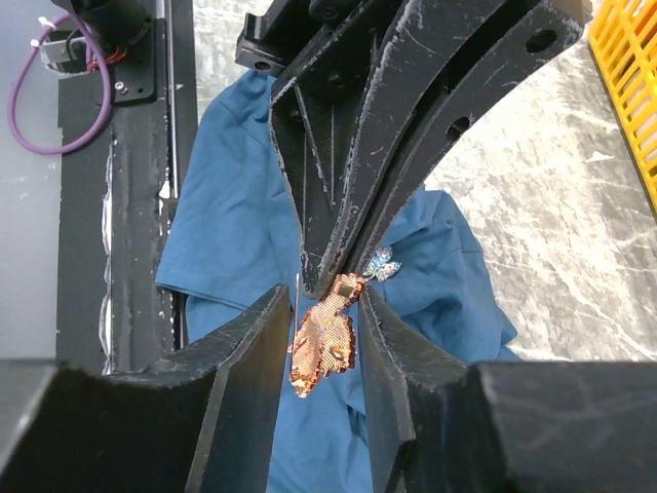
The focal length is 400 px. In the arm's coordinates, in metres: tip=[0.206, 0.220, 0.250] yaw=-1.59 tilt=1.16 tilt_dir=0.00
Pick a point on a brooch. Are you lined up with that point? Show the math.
Brooch: pixel (322, 348)
Going straight down, the gripper lands at: (321, 294)
Offset right in the image ~ 0.001 m
Offset up in the image ~ -0.020 m
Image right, in the arm's axes = (cos(yaw), sin(yaw)) = (cos(-1.59), sin(-1.59)) = (-0.019, -1.000)
Image up, in the arm's axes = (-sin(yaw), cos(yaw)) = (1.000, -0.019)
Move = offset right * image right + offset up * image up = 0.001 * (-0.019, -1.000) + (-0.020) * (1.000, -0.019) = (-0.020, -0.001) m
Target = tip + move = (0.206, 0.220) + (-0.020, -0.001) = (0.186, 0.219) m
Distance to move = sqrt((-0.020)**2 + (-0.001)**2) = 0.02002 m
Lined up (within 0.02 m)? 0.02002 >= 0.02, so no
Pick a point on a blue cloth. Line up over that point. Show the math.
Blue cloth: pixel (233, 240)
Going straight down, the gripper lands at: (321, 294)
Offset right in the image ~ -0.107 m
Offset up in the image ~ 0.091 m
Image right, in the arm's axes = (cos(yaw), sin(yaw)) = (cos(-1.59), sin(-1.59)) = (-0.019, -1.000)
Image up, in the arm's axes = (-sin(yaw), cos(yaw)) = (1.000, -0.019)
Move = offset right * image right + offset up * image up = -0.107 * (-0.019, -1.000) + 0.091 * (1.000, -0.019) = (0.093, 0.105) m
Target = tip + move = (0.206, 0.220) + (0.093, 0.105) = (0.299, 0.325) m
Distance to move = sqrt(0.093**2 + 0.105**2) = 0.140 m
Lined up to begin with (within 0.02 m)? 0.140 >= 0.02, so no
